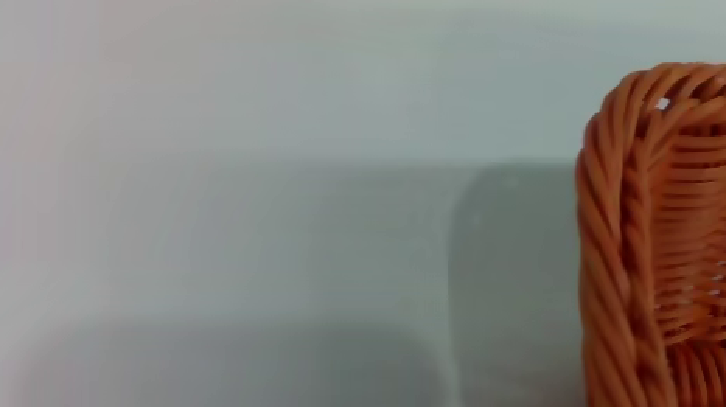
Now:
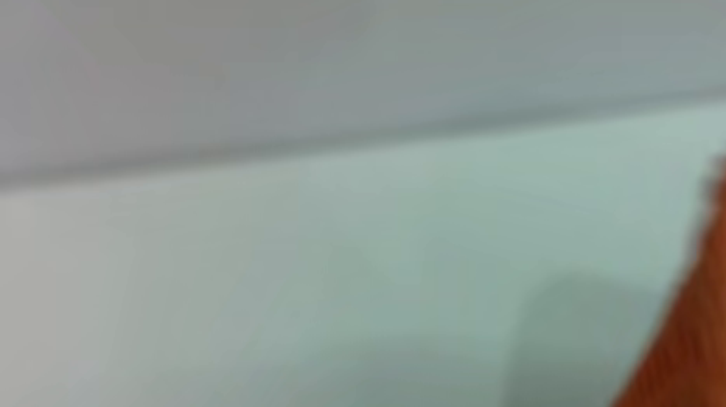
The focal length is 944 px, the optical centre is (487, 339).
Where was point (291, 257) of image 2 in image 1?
[274, 29]
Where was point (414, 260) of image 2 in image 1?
[418, 66]
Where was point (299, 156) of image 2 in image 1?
out of view
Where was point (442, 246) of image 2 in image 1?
[453, 58]
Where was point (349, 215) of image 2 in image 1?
out of view
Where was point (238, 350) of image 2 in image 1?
[192, 120]
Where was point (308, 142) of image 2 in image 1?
out of view
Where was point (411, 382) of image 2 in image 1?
[390, 202]
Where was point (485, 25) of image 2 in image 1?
out of view
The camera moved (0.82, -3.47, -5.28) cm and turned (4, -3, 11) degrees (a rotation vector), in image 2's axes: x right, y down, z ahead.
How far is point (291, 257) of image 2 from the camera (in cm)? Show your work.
Match in image 1: (274, 29)
Lens distortion: small
With the camera's turn undone = (274, 29) rotated by (-4, 3, -11) degrees = (281, 143)
Shift in y = 143 − 257 = -114 px
Pixels from centre = 143 − 339 = -196 px
Depth = (focal length × move down − pixels from centre × move ahead) ÷ shift = (944 × (-3.47) − (-196) × (-5.28)) ÷ (-114) = (-3275.68 − 1034.88) ÷ (-114) = -4310.56 ÷ (-114) = 37.8 cm
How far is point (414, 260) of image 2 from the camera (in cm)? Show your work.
Match in image 1: (418, 66)
Lens distortion: small
With the camera's turn undone = (418, 66) rotated by (-4, 3, -11) degrees = (425, 150)
Shift in y = 150 − 260 = -110 px
Pixels from centre = 150 − 339 = -189 px
Depth = (focal length × move down − pixels from centre × move ahead) ÷ shift = (944 × (-3.47) − (-189) × (-5.28)) ÷ (-110) = (-3275.68 − 997.92) ÷ (-110) = -4273.6 ÷ (-110) = 38.9 cm
